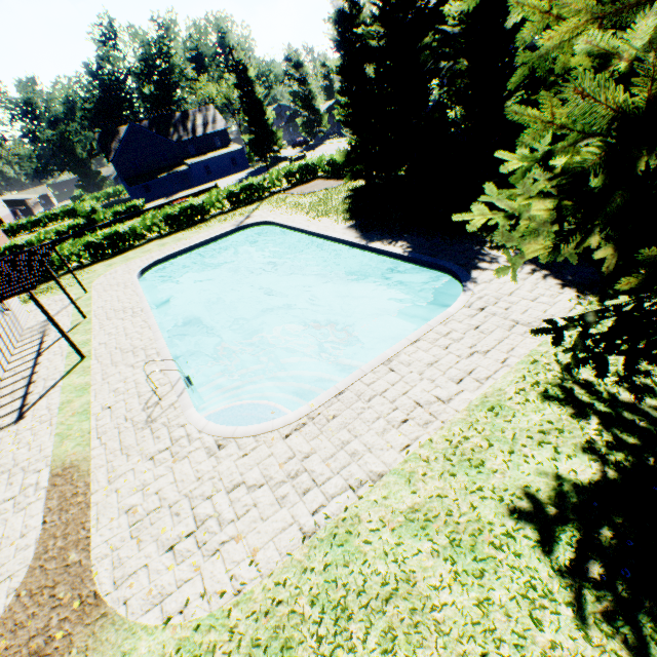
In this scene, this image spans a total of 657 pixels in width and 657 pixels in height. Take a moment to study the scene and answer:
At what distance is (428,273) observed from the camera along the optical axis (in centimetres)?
1320

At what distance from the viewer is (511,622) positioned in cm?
415

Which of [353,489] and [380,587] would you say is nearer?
[380,587]

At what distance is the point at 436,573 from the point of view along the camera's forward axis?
474 cm

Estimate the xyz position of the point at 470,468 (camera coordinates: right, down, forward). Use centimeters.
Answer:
(252, 248, 581)

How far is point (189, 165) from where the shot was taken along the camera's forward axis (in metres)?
55.6

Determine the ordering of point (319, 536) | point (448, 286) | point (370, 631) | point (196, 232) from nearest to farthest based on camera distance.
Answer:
point (370, 631), point (319, 536), point (448, 286), point (196, 232)

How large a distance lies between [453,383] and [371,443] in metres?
2.41

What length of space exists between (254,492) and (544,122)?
7726mm

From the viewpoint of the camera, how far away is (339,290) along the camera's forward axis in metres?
17.9

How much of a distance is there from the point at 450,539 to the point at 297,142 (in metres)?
77.6

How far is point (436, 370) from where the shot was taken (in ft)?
26.2

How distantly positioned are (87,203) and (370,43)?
141 feet

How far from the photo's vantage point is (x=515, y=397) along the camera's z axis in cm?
684

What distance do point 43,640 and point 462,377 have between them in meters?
8.89

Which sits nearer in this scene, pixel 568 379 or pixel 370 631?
pixel 370 631

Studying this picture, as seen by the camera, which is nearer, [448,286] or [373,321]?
[448,286]

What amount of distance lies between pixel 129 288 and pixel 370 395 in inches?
673

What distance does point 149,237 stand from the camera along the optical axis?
29328mm

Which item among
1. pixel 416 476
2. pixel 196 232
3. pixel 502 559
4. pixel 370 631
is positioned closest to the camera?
pixel 370 631

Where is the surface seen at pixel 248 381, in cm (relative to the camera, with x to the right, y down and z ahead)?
(-278, 184, 1146)

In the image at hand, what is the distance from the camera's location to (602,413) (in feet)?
20.0

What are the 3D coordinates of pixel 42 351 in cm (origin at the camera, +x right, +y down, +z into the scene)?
(-1268, 102, 1457)
